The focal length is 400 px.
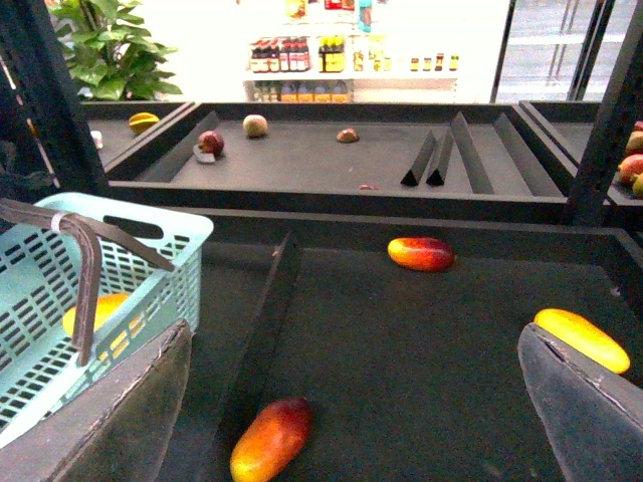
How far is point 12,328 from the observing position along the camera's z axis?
57.0cm

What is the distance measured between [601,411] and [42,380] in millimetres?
695

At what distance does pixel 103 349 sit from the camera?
38.5cm

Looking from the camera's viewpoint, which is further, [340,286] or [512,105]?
[512,105]

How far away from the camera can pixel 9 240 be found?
1.843 ft

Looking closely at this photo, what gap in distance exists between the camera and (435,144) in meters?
1.33

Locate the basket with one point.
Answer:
[152, 242]

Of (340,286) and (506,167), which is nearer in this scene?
(340,286)

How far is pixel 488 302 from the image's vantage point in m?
0.69

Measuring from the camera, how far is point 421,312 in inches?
26.77

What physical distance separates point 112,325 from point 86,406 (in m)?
0.37

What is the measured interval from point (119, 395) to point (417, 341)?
0.60 meters

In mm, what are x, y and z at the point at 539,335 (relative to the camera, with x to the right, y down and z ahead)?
(50, 21, 92)

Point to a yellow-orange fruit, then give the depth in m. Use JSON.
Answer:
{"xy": [583, 340], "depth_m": 0.557}

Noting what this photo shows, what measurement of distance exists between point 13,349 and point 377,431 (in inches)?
20.72

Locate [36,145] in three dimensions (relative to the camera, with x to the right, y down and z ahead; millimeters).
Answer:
(-588, -208, 818)

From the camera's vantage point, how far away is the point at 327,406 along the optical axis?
1.761ft

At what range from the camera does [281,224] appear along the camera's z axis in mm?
850

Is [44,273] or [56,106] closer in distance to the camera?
[44,273]
